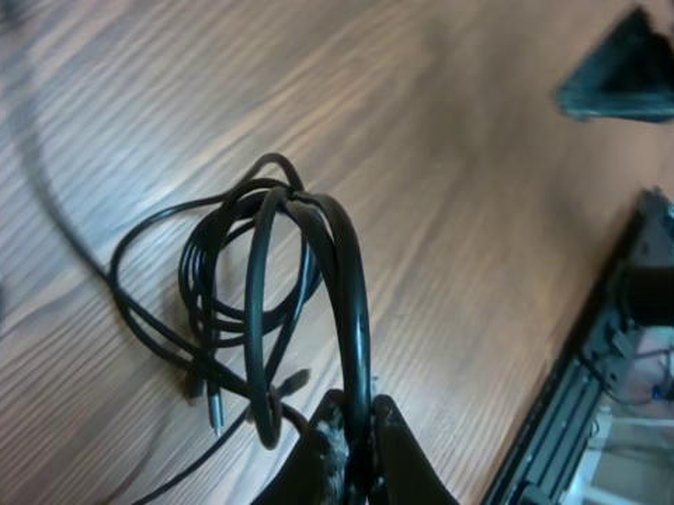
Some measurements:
<question>Range to the surface at (537, 192)?
A. 31 centimeters
B. 45 centimeters
C. 66 centimeters</question>
<answer>B</answer>
<question>How long would a straight line from the surface at (671, 45) to the surface at (128, 37) be?
A. 22 centimeters
B. 33 centimeters</question>
<answer>B</answer>
<question>Seen from the camera, which is farther off, the surface at (128, 37) or the surface at (584, 39)?
A. the surface at (128, 37)
B. the surface at (584, 39)</question>
<answer>B</answer>
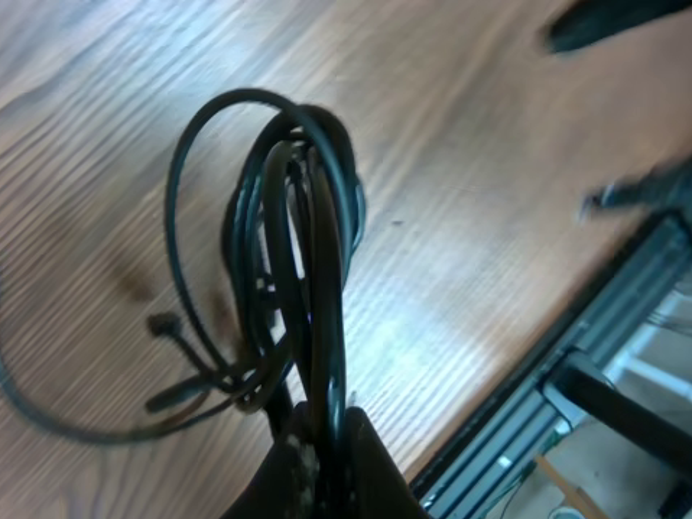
<question>Range to the surface at (491, 146)?
A. 32 centimeters
B. 67 centimeters
C. 15 centimeters
D. 141 centimeters</question>
<answer>A</answer>
<question>How long would a straight line from the surface at (491, 146) to the surface at (486, 301) be?
A. 11 centimeters
B. 24 centimeters
C. 111 centimeters
D. 52 centimeters</question>
<answer>A</answer>
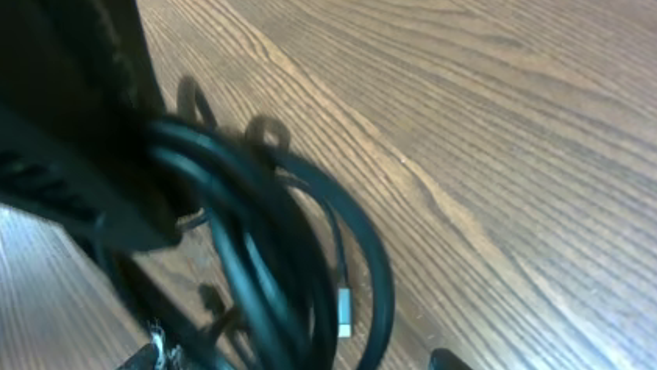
<question>Range to the surface at (409, 364)?
A. 11 centimeters
B. 17 centimeters
C. 28 centimeters
D. 44 centimeters</question>
<answer>C</answer>
<question>How long would a straight line from the surface at (653, 269) to the surface at (359, 189) be?
A. 17 centimeters
B. 10 centimeters</question>
<answer>A</answer>
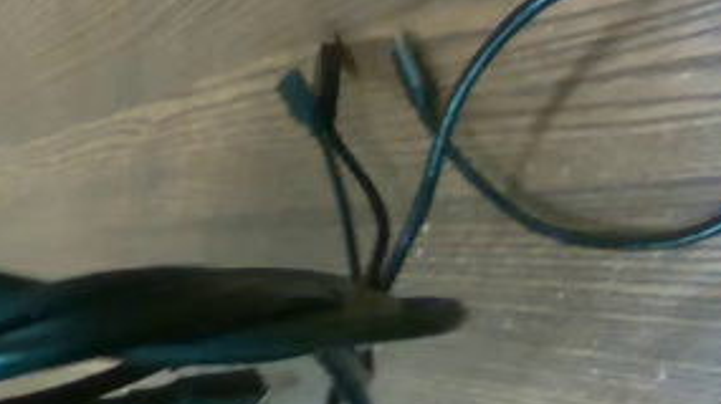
<question>Range to the surface at (196, 8)?
A. 43 centimeters
B. 29 centimeters
C. 64 centimeters</question>
<answer>A</answer>
<question>How long would a straight line from the surface at (694, 64) to the surface at (492, 238) be?
A. 20 centimeters
B. 6 centimeters
C. 13 centimeters
D. 9 centimeters</question>
<answer>D</answer>
